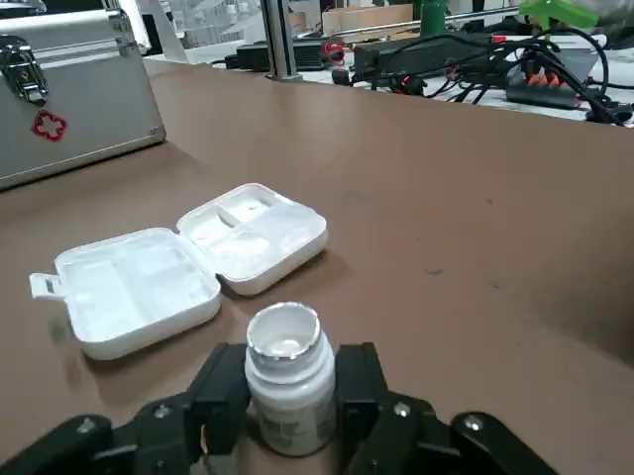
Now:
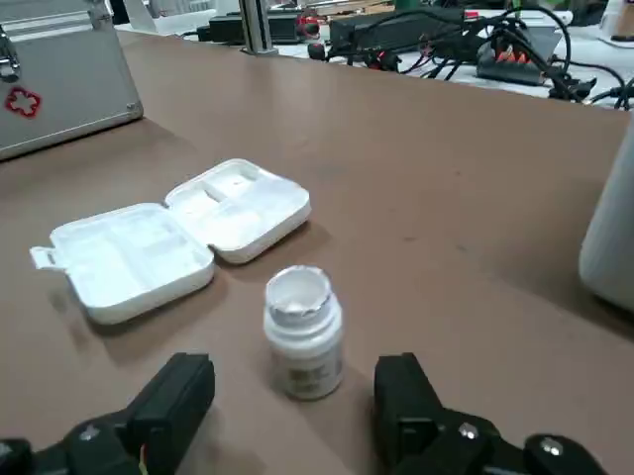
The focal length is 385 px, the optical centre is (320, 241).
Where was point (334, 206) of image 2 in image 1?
[354, 234]
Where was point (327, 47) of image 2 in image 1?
[351, 73]
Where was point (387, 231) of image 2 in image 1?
[411, 263]
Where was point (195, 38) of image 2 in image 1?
[223, 65]
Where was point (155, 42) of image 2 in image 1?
[184, 70]
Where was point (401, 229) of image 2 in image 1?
[427, 261]
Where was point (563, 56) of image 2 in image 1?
[599, 79]
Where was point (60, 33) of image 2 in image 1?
[89, 60]
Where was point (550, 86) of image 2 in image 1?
[586, 109]
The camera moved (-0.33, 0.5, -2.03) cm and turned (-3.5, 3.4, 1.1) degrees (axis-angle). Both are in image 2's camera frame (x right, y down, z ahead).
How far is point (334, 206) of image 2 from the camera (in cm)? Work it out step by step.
In image 1: (354, 234)
Lens distortion: small
Without the rotation = (354, 234) rotated by (3.5, -3.4, -1.1) degrees = (331, 210)
Parallax in y = 210 - 206 = 4 px, too small to triangulate
Depth: about 30.0 cm
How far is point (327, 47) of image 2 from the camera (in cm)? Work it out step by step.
In image 1: (351, 73)
Lens distortion: small
Without the rotation = (351, 73) rotated by (3.5, -3.4, -1.1) degrees = (325, 44)
Parallax in y = 44 - 47 = -3 px, too small to triangulate
Depth: about 82.1 cm
